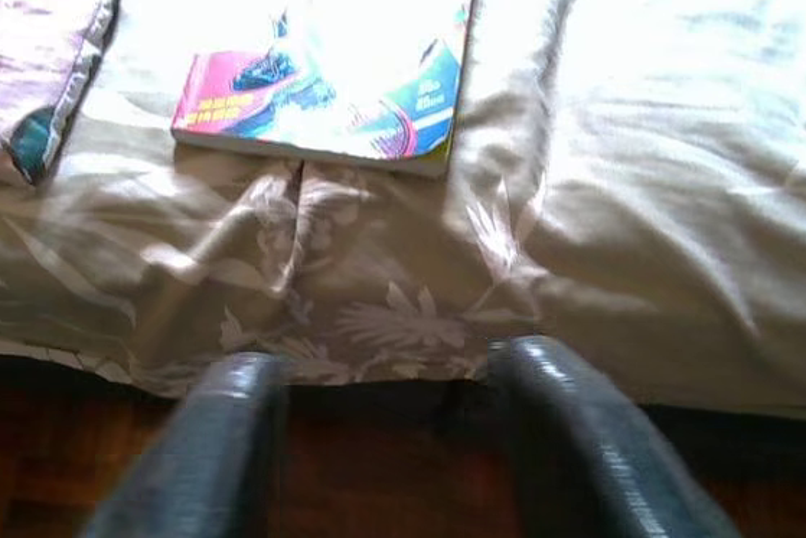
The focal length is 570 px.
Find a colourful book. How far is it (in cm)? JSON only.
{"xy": [322, 82], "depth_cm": 26.1}
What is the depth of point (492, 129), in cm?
26.8
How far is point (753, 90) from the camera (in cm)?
27.1
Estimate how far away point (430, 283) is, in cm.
29.7
